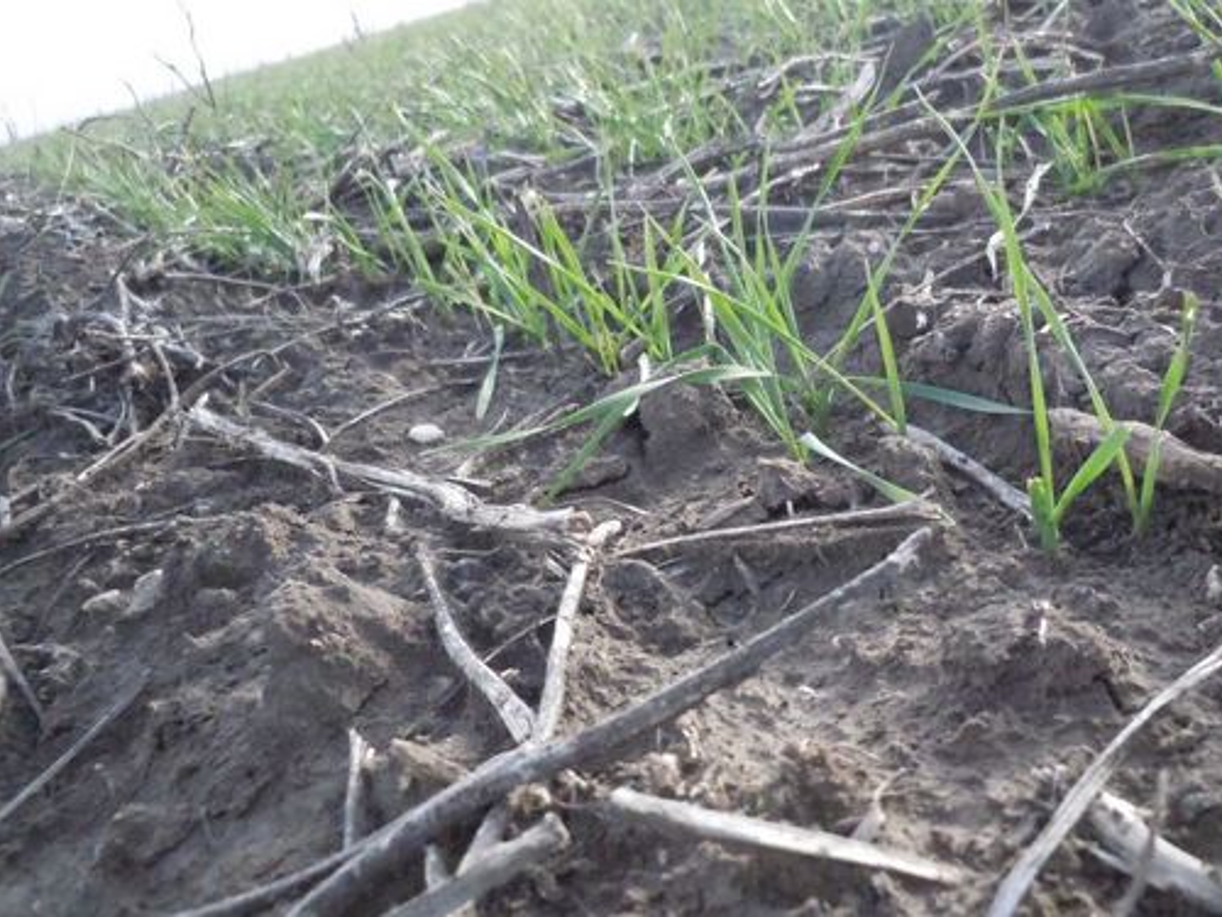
Q: Find the depth of the thin green leaf located at (1093, 468).
A: Approximately 39.2 cm
Q: The dried stem located at (778, 837) is how far from the camera?
A: Approximately 33.9 cm
Q: How far does the thin green leaf located at (1093, 468) sit from the dried stem located at (778, 837)?
A: Approximately 12.8 cm
Q: Which would the camera see as farther away: the spot at pixel (1186, 720) or the spot at pixel (120, 695)?
A: The spot at pixel (120, 695)
Q: What's the range from the camera to the spot at pixel (191, 595)?
A: Approximately 50.0 cm
